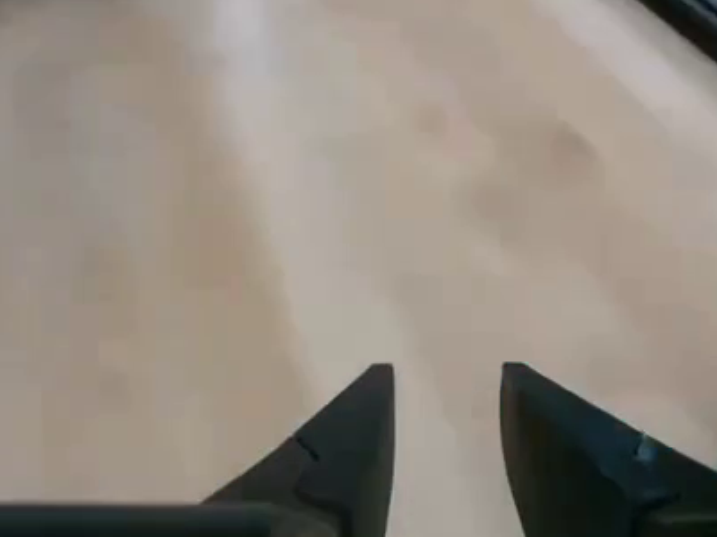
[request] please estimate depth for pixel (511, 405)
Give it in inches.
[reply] 3.7 in
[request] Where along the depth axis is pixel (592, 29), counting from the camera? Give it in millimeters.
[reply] 392 mm
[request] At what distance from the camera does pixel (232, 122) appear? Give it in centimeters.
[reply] 36.7 cm
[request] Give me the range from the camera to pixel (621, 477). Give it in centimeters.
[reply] 6.1 cm
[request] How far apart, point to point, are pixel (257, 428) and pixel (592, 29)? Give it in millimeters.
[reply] 342 mm
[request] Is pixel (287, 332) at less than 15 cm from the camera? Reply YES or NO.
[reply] NO
